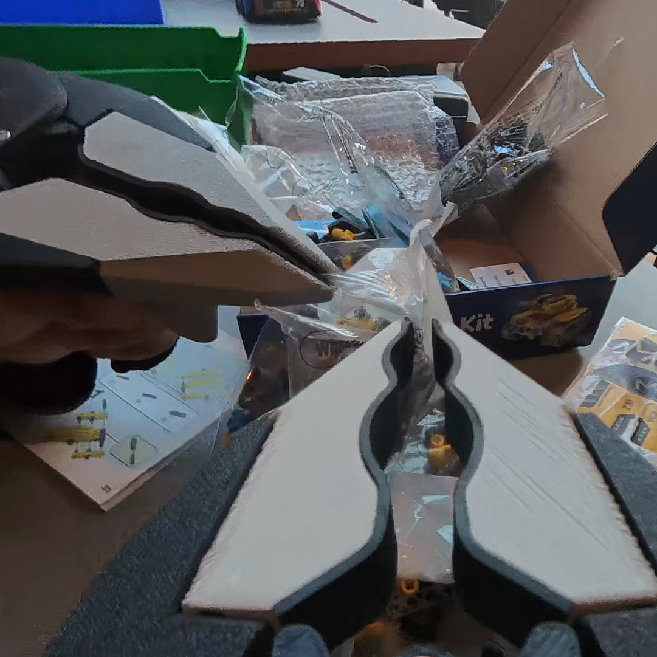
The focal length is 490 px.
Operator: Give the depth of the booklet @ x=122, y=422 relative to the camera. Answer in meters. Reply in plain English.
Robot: Seen from the camera, the booklet @ x=122, y=422 lies at a depth of 0.306 meters.
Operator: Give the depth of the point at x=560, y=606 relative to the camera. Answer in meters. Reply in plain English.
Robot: Seen from the camera, the point at x=560, y=606 lies at a depth of 0.055 meters.
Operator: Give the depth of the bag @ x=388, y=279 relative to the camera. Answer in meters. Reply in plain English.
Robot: Seen from the camera, the bag @ x=388, y=279 lies at a depth of 0.154 meters.
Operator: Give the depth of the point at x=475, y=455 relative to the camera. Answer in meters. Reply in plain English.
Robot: Seen from the camera, the point at x=475, y=455 lies at a depth of 0.086 meters.
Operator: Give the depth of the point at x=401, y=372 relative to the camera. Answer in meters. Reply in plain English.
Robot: Seen from the camera, the point at x=401, y=372 lies at a depth of 0.121 meters.
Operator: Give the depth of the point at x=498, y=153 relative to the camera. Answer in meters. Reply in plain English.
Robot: Seen from the camera, the point at x=498, y=153 lies at a depth of 0.385 meters.
